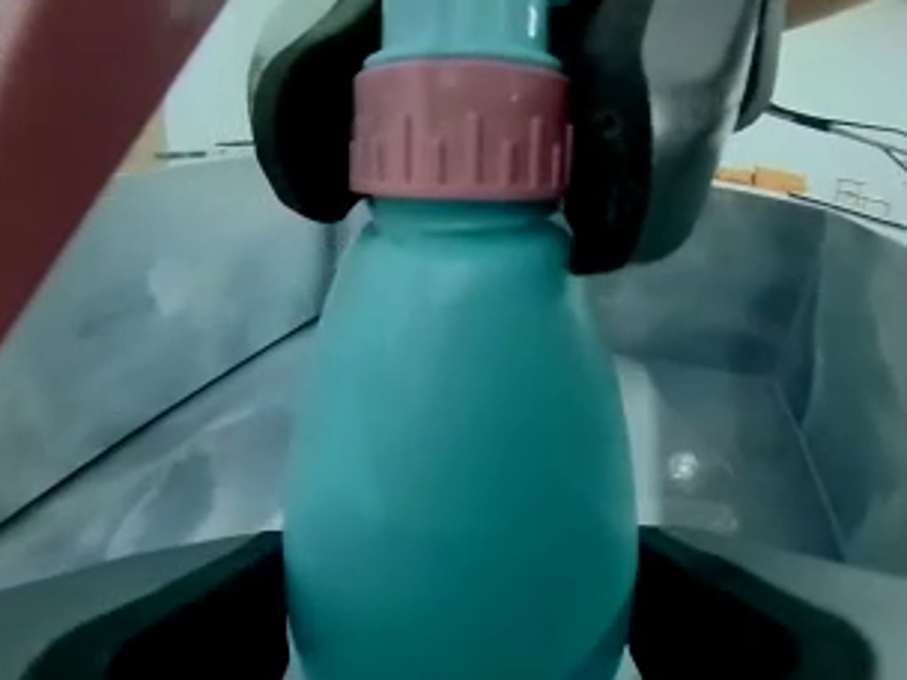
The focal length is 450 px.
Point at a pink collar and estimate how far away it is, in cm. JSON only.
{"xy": [457, 132], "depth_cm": 4.0}
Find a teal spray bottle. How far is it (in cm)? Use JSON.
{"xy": [457, 538], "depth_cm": 4.3}
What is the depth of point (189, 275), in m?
0.240
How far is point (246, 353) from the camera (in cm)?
29.9
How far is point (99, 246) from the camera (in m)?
0.182
